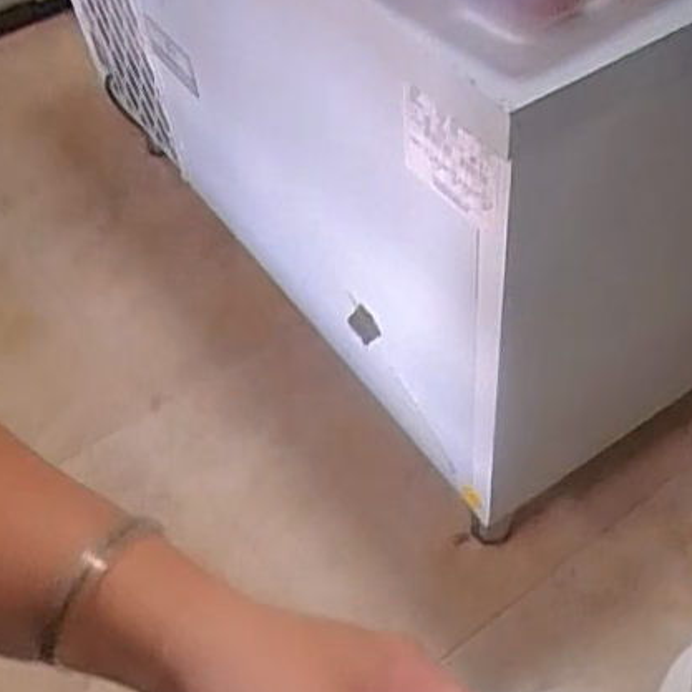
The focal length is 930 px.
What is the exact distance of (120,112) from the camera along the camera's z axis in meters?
1.809

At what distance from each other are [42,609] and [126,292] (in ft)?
4.880

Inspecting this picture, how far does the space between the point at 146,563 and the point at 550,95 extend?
0.470 meters

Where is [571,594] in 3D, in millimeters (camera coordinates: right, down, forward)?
(315, 347, 1270)

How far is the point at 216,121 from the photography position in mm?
1297

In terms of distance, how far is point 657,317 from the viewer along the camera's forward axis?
96.3 cm

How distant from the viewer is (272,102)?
1.107 meters

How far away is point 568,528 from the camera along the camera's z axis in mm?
1293

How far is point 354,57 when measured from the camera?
87.2cm

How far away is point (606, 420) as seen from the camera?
3.602ft

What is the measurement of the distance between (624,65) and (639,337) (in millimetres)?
403

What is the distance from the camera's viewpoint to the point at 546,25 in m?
0.678

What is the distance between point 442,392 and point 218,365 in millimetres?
568

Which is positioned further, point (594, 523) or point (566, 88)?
point (594, 523)

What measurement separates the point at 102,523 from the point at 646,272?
720 millimetres

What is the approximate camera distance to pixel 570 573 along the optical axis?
127.9cm

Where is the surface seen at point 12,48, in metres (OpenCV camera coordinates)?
(-0.727, -0.650, 2.138)

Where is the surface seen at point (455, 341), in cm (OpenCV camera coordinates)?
(12.2, -0.5, 102.9)

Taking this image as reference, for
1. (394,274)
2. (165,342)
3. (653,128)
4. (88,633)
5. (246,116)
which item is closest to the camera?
(88,633)

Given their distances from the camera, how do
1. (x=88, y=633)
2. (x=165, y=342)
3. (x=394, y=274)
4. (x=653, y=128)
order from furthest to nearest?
(x=165, y=342)
(x=394, y=274)
(x=653, y=128)
(x=88, y=633)

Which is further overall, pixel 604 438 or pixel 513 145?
pixel 604 438

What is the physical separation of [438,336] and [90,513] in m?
0.774

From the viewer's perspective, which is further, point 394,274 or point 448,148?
point 394,274
